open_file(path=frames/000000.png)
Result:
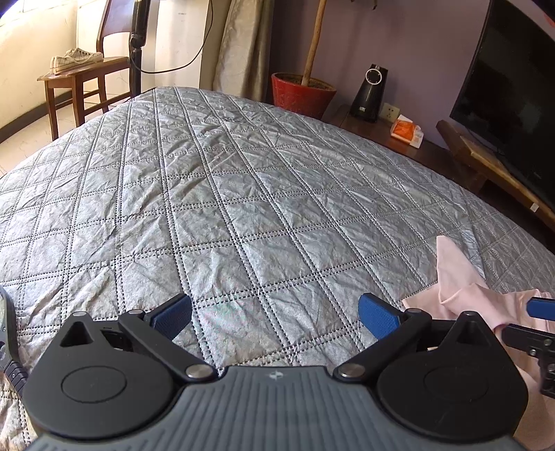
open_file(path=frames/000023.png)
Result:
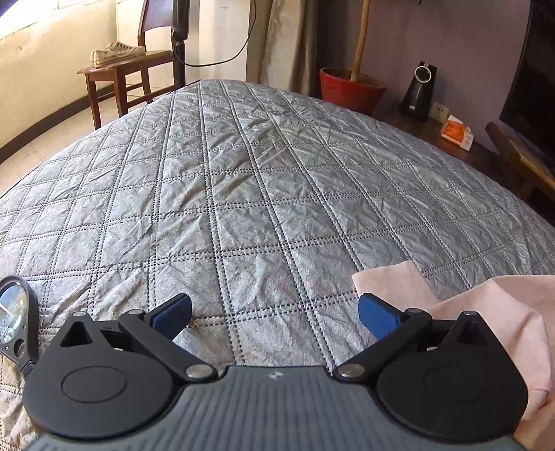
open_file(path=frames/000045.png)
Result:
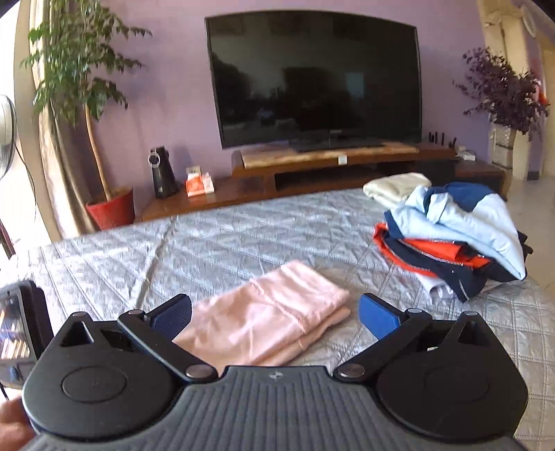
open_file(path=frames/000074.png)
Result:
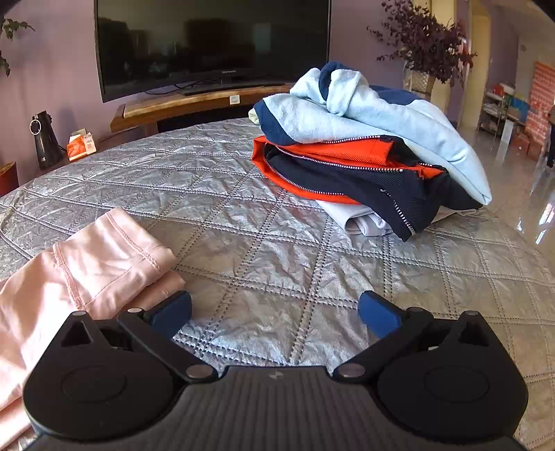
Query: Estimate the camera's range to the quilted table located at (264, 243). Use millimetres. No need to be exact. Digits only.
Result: 172
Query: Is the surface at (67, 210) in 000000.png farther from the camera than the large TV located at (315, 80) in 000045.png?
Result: No
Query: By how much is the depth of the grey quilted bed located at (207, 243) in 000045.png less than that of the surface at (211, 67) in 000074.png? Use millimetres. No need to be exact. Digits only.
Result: 392
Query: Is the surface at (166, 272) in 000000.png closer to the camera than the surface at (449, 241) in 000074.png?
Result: Yes
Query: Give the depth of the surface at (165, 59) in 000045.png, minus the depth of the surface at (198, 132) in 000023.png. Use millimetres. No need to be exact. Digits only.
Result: 762
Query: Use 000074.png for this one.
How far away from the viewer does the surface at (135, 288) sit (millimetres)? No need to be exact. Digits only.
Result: 136
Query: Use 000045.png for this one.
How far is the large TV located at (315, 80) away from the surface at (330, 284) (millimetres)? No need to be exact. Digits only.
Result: 968
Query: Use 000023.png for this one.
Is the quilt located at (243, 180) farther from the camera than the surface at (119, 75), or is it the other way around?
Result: surface at (119, 75)
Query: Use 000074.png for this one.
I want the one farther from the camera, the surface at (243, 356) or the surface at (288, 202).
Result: surface at (288, 202)
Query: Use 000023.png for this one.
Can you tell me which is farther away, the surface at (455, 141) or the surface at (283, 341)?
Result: surface at (455, 141)
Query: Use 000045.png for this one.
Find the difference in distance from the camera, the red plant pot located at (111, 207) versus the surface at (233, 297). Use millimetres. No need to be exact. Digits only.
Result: 621
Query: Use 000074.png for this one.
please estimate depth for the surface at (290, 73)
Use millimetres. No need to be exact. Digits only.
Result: 991
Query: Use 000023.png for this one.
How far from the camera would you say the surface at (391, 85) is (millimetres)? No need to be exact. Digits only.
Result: 1038
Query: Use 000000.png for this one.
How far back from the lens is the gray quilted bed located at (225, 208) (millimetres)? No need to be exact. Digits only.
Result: 186
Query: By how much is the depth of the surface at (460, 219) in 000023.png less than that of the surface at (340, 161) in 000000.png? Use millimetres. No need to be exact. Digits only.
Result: 79
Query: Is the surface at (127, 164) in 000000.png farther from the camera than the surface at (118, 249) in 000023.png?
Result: Yes
